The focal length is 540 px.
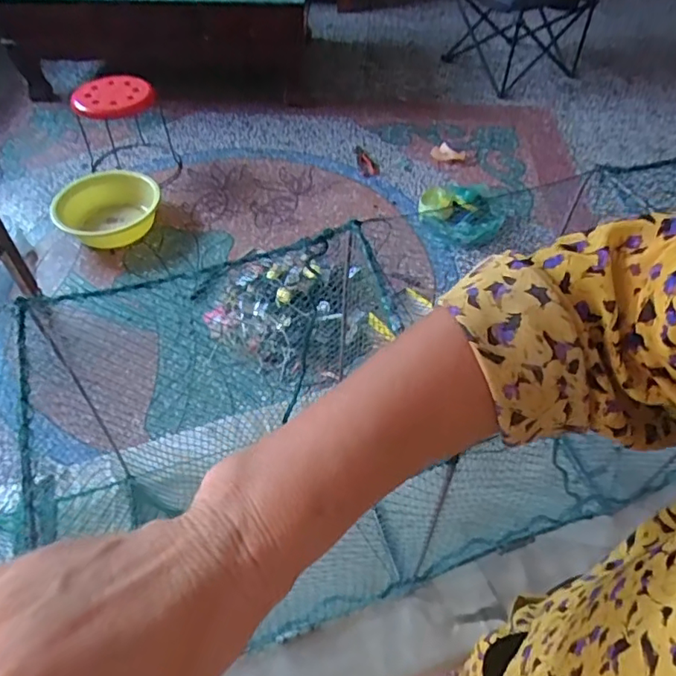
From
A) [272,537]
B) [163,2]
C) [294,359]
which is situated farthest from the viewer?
[163,2]

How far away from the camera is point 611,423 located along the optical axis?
0.249m

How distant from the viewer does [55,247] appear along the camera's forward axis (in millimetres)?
1700

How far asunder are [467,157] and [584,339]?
6.890 feet

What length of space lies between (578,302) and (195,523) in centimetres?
17.7

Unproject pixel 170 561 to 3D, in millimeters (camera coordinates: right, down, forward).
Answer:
(-55, 74, 179)

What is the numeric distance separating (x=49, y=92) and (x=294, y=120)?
983 mm

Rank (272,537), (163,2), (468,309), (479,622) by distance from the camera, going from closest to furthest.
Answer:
(272,537), (468,309), (479,622), (163,2)

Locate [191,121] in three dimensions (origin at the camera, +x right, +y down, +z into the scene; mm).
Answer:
(-572, -845, 2124)

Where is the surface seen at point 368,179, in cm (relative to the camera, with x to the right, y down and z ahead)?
(11.7, -60.0, 205.0)

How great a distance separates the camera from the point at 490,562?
1.655ft

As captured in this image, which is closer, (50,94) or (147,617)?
(147,617)

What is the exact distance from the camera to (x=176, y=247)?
5.727 ft

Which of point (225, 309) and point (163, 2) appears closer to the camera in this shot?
point (225, 309)

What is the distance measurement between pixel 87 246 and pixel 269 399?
788 millimetres

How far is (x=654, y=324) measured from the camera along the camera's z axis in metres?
0.216

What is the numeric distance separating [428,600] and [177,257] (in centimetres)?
145.0

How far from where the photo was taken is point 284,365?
1.452 metres

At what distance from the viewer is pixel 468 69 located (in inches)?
102.60

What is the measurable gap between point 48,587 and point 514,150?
240.7 centimetres

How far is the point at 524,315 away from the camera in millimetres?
225

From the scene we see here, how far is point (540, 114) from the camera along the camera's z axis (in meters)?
2.535

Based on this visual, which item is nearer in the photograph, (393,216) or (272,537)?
(272,537)
